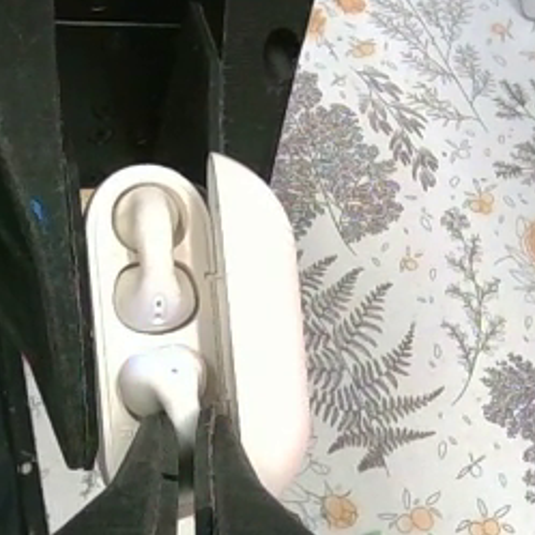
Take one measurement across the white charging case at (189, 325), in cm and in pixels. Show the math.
Real size ~ 3.8 cm
Endpoints: (96, 331), (302, 320)
Size in the image = sqrt((302 - 96)**2 + (331 - 320)**2) = 206 px
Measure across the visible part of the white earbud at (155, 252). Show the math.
Real size ~ 2.8 cm
Endpoints: (155, 185), (155, 331)
Size in the image = 331 - 185 = 146 px
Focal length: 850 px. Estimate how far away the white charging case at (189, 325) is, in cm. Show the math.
Distance from the camera = focal length * real size / size in the image = 850 * 3.8 / 206 = 15.7 cm
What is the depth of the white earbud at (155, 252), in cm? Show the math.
Distance from the camera = focal length * real size / size in the image = 850 * 2.8 / 146 = 16.3 cm
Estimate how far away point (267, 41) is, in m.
0.164
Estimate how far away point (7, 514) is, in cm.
45.9
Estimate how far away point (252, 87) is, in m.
0.164
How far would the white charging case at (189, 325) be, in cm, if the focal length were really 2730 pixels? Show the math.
Distance from the camera = focal length * real size / size in the image = 2730 * 3.8 / 206 = 50.4 cm
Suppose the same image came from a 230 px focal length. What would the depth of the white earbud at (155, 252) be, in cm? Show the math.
Distance from the camera = focal length * real size / size in the image = 230 * 2.8 / 146 = 4.4 cm
